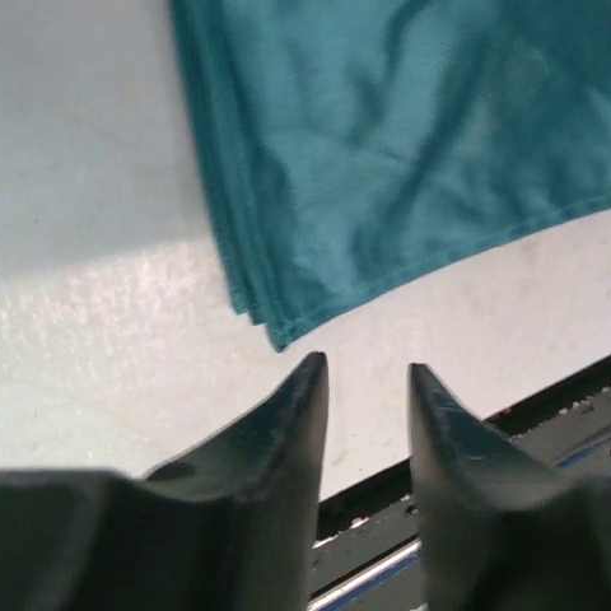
In this wrist-cam shot, is the teal napkin at (419,127) on the left or the right side of the fingers?
right

How much more must the gripper move forward for its fingers to be level with the teal napkin at (419,127), in cm?
9 centimeters

